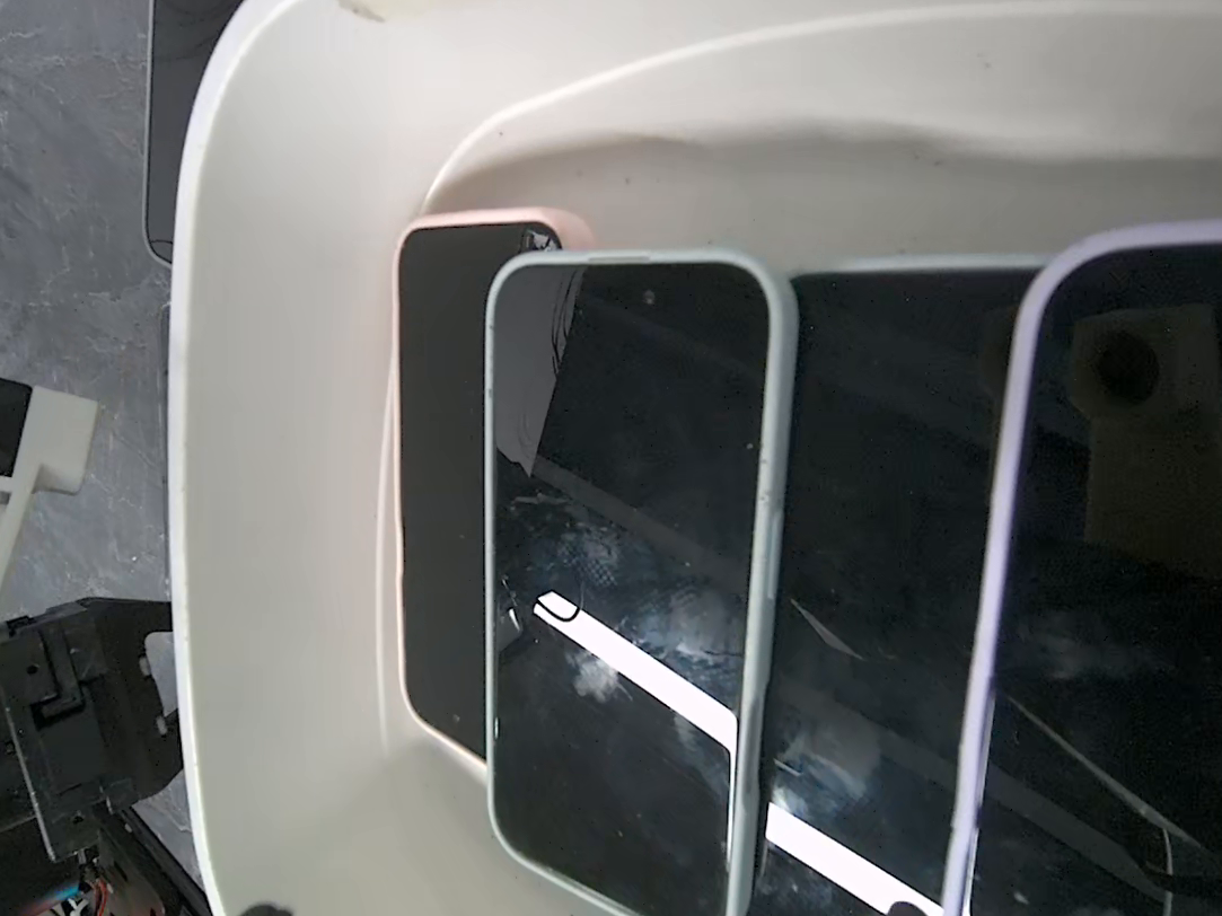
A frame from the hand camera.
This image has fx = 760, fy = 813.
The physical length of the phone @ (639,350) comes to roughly 14.8 centimeters.
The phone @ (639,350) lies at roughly 16.3 centimeters from the camera.
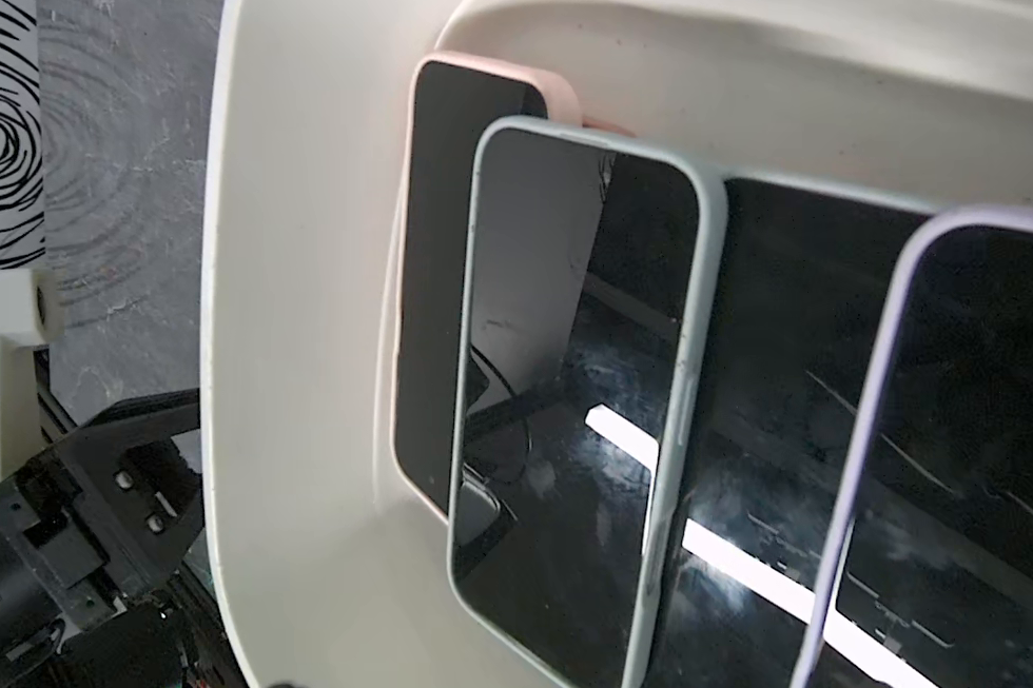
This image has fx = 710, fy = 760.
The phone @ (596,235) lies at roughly 17.6 centimeters from the camera.
